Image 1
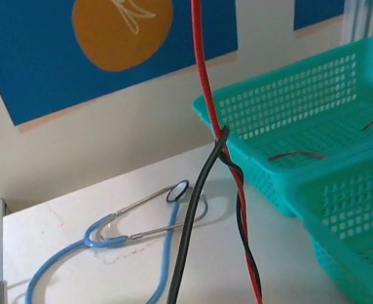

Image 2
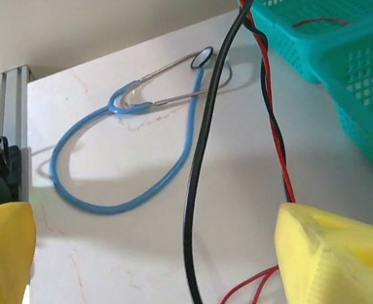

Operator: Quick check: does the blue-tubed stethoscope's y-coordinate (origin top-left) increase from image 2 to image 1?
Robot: yes
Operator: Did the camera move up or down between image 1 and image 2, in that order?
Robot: down
